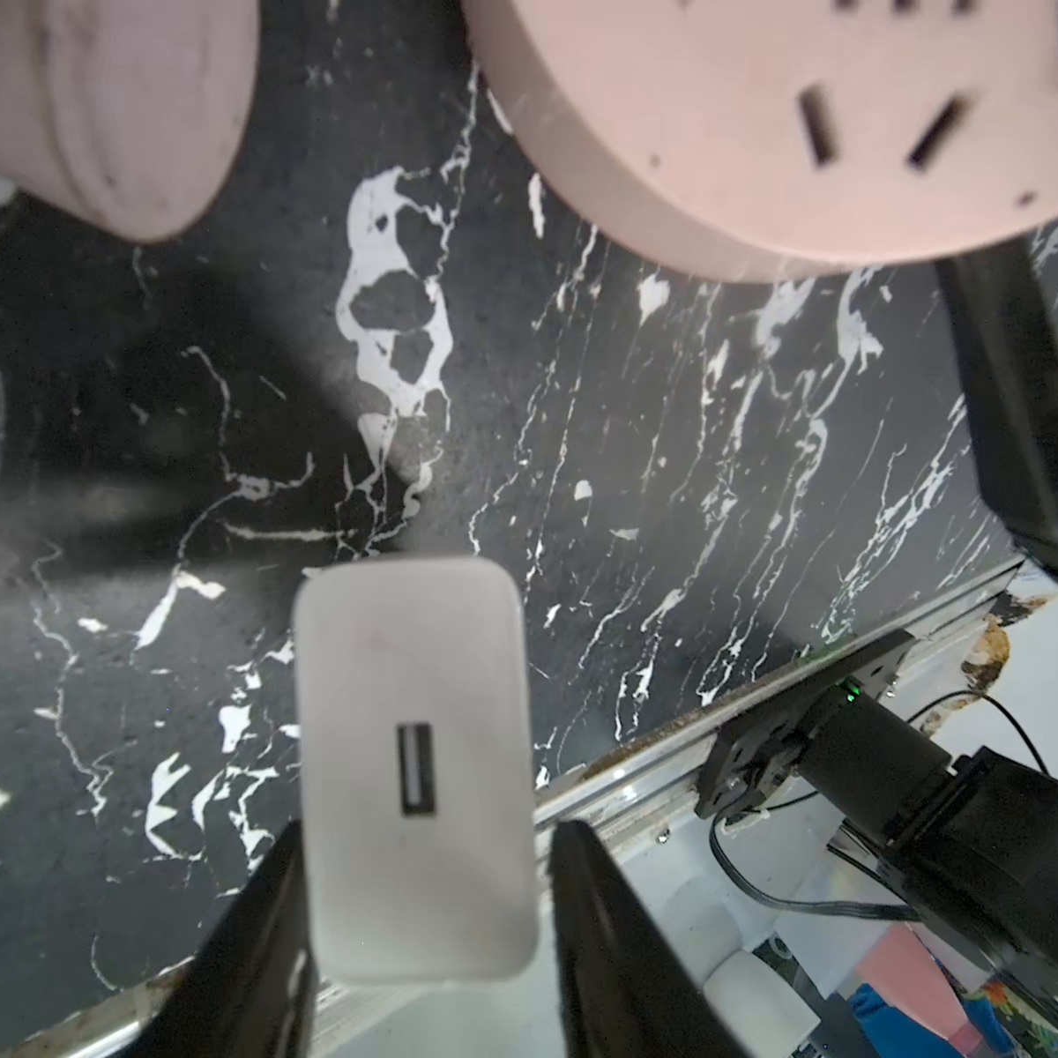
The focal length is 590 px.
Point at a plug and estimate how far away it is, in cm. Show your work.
Position in the image: (413, 734)
Edges: (301, 774), (530, 764)
Size in the image = sqrt((530 - 301)**2 + (774 - 764)**2) = 229 px
Real size ~ 3.1 cm
Depth = focal length * real size / size in the image = 590 * 3.1 / 229 = 8.0 cm
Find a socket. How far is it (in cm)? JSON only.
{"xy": [799, 137], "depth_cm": 6.2}
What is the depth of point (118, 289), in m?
0.090
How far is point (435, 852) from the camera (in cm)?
8.0
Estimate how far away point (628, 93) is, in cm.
6.3
